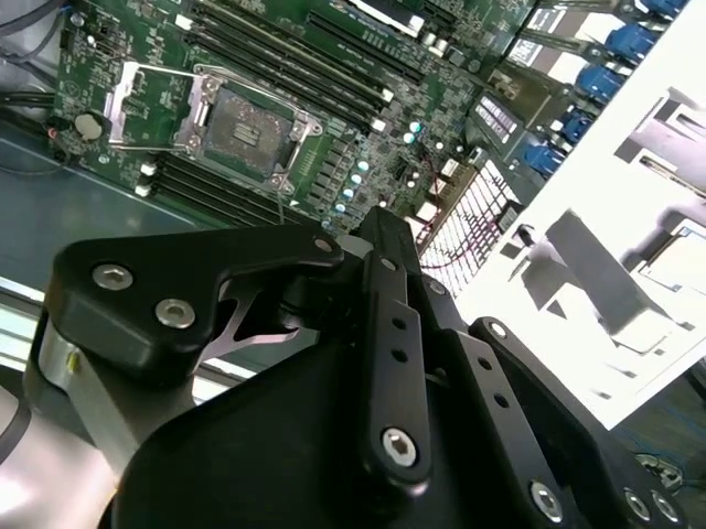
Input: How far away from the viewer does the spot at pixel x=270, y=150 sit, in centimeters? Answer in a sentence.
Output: The spot at pixel x=270, y=150 sits about 34.6 cm away.
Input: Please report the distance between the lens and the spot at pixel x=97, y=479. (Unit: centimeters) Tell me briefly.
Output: 39.7 cm.
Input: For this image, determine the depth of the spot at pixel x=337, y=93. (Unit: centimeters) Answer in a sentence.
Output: The spot at pixel x=337, y=93 sits about 32.2 cm away.
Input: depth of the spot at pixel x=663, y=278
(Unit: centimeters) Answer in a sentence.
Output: It's about 39.6 cm away.
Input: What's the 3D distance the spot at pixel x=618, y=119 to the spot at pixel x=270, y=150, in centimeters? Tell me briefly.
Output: About 24.2 cm, straight-line.
